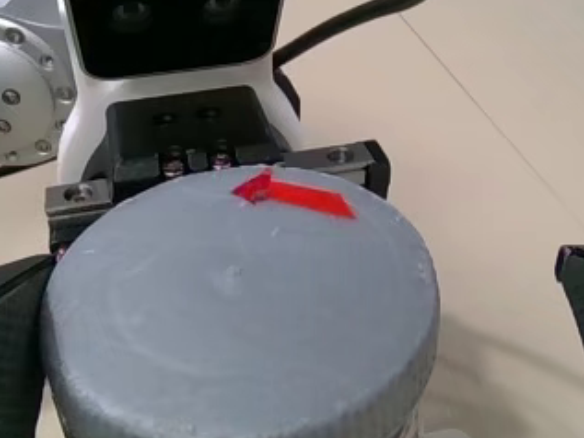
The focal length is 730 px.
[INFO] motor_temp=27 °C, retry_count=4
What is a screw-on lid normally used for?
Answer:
Closing a container
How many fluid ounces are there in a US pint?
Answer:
There are 16 US fluid ounces in a US pint.
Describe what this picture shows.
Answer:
A round grey lid with a red arrow on top sits in front of a black and white robotic device on a pale surface.
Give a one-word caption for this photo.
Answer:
Robotics
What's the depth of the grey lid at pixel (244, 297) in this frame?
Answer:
approximately 8.9 cm
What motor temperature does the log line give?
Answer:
The log line gives a motor temperature of 27 °C.
